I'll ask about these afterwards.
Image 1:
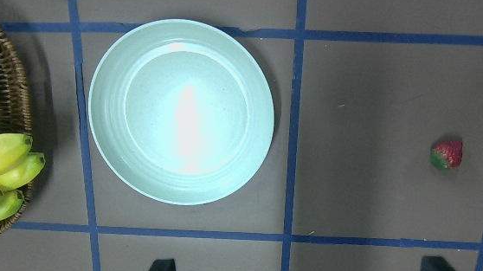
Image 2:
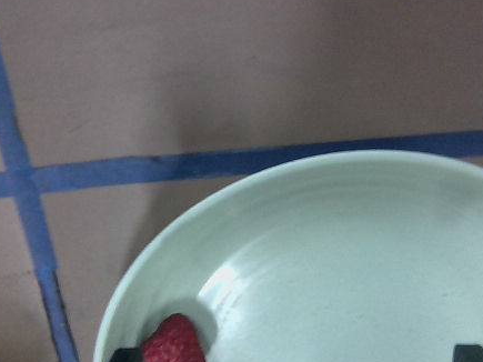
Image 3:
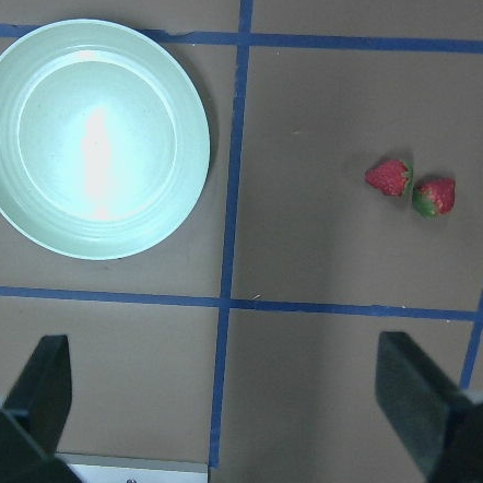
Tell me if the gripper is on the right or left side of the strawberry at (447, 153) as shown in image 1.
Left.
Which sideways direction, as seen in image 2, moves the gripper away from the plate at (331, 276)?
Left.
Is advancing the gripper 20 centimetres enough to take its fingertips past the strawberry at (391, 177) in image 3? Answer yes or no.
No.
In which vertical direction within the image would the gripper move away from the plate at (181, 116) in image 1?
Down.
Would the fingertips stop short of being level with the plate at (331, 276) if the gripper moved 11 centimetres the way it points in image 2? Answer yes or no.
No.
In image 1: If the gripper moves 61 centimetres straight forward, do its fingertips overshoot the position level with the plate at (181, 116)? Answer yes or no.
Yes.
